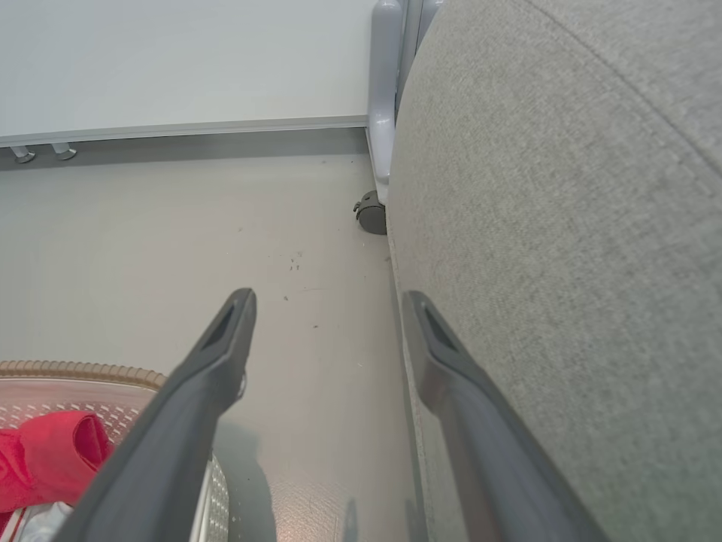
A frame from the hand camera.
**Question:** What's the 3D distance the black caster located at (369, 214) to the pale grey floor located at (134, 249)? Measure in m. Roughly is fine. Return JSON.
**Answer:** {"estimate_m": 0.34}

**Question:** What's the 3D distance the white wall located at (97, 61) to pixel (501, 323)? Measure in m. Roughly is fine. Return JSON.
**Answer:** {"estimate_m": 0.64}

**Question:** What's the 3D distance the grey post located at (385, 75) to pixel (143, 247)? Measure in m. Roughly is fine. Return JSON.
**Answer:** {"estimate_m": 0.43}

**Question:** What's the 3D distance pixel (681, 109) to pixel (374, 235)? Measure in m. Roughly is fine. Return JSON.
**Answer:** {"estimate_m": 0.42}

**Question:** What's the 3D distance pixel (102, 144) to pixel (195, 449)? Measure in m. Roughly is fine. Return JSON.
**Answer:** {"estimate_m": 0.82}

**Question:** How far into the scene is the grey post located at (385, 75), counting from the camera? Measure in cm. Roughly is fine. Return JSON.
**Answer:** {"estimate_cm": 54}

